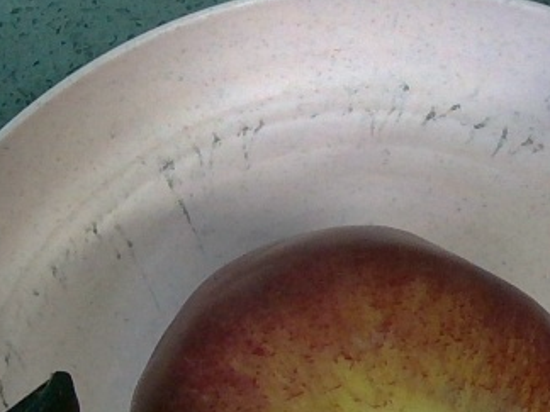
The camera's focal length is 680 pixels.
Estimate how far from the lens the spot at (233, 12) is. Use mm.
Around 160 mm.
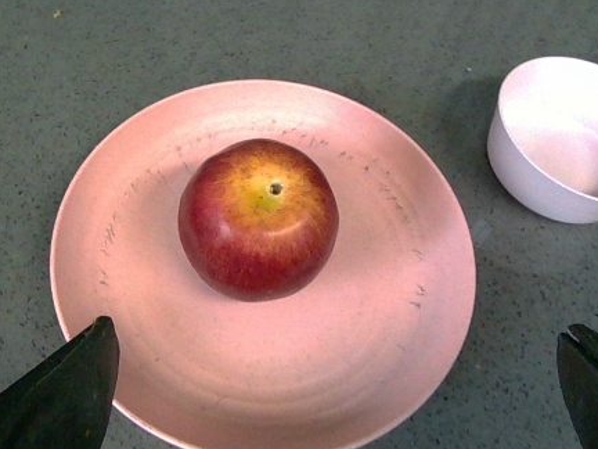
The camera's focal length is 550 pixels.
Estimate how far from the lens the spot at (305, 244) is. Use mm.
Around 247 mm.
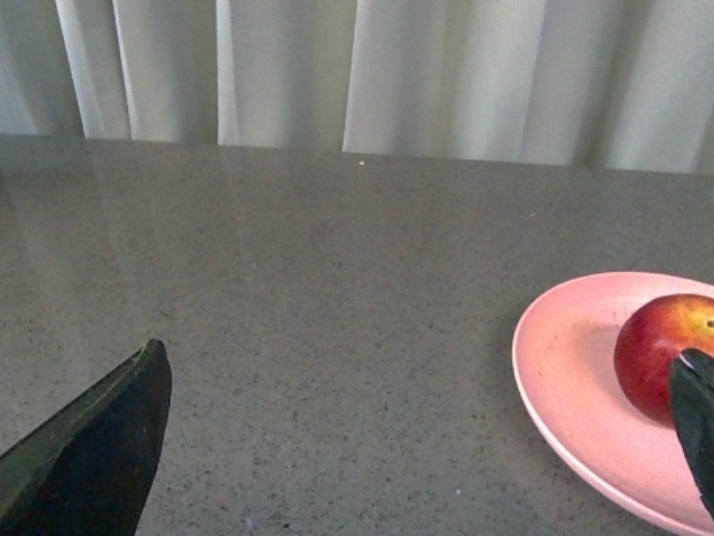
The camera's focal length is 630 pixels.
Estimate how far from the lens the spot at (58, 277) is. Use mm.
Around 525 mm.
